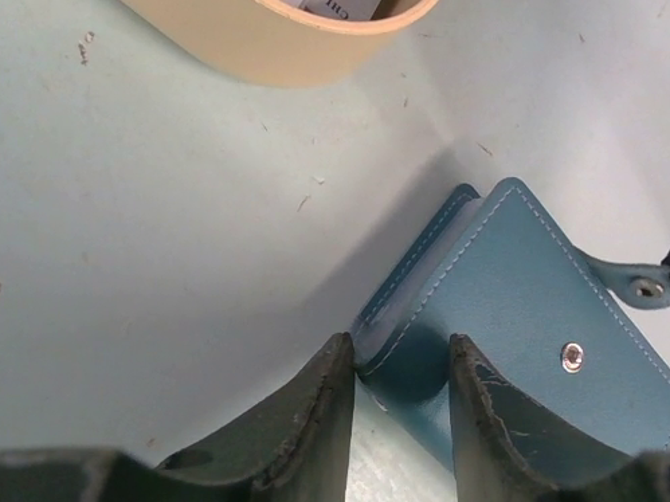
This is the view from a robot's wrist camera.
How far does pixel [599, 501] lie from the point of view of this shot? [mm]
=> 38mm.
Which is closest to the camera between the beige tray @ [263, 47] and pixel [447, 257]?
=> The beige tray @ [263, 47].
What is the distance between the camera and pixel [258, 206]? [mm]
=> 155mm.
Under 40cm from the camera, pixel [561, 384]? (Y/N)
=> Y.
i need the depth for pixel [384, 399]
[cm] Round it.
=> 14cm.
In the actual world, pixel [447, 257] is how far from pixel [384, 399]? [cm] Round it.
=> 4cm.
